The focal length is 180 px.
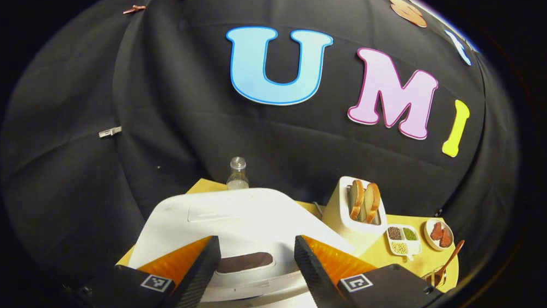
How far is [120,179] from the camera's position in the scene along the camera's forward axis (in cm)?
55.8

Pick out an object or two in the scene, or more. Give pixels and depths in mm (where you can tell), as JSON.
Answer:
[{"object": "small clear bottle", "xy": [237, 173]}, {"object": "white toaster", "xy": [337, 220], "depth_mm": 332}, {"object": "white rice cooker", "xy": [242, 226]}]

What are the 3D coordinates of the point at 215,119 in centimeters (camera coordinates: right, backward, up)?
(-19.2, -55.6, 13.5)

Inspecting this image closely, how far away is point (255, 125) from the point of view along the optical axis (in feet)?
1.833

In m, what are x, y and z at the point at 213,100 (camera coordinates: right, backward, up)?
(-0.193, -0.530, 0.203)

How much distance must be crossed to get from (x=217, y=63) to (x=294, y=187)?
22.40 inches

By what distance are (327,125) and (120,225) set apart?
104.1 centimetres

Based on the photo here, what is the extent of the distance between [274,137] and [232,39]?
404mm

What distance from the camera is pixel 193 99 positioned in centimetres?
52.6

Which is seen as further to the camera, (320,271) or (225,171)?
(225,171)

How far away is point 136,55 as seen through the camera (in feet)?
1.398

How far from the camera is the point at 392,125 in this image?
49.6 cm

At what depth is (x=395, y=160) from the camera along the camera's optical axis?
0.544 m

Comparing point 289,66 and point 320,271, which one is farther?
point 289,66

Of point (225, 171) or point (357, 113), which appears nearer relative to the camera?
point (357, 113)

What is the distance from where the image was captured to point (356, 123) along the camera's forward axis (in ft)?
1.698

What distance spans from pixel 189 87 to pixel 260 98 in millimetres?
251

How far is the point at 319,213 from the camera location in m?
0.538
